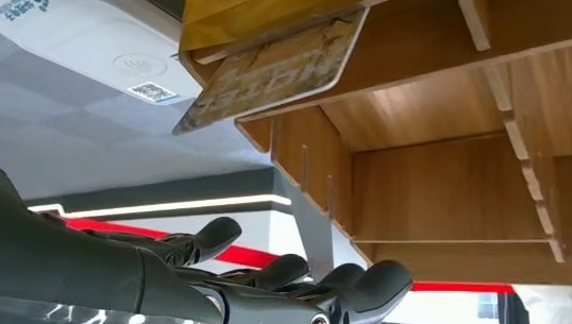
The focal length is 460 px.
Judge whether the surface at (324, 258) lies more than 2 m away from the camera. no
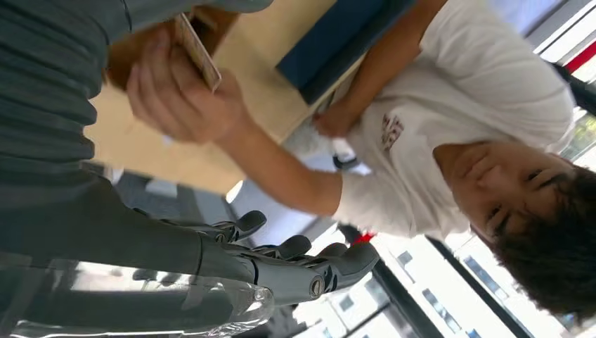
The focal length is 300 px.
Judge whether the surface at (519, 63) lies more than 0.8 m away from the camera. no
